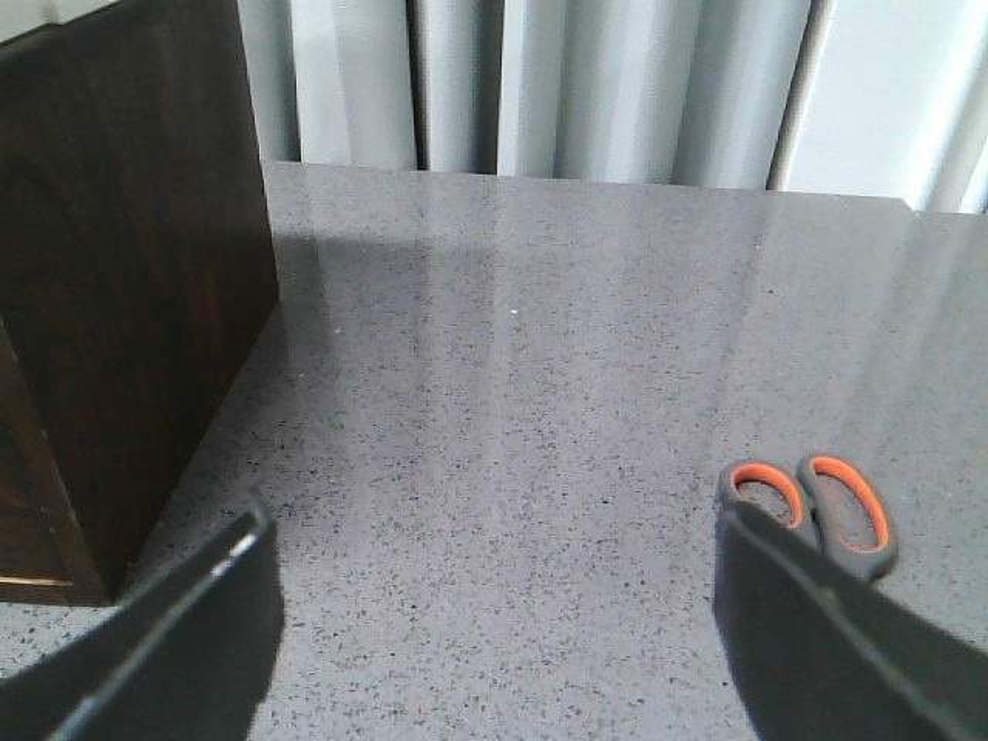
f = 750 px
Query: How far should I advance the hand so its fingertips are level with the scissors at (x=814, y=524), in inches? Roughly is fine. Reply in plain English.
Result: Counting only the direction the gripper points, the scissors at (x=814, y=524) are ahead of the jaw tips by 8 inches.
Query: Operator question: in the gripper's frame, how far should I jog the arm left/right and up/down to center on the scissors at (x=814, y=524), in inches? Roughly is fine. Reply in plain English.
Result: The sideways and vertical offset from the gripper's axis to the scissors at (x=814, y=524) is 6 inches right and 5 inches down.
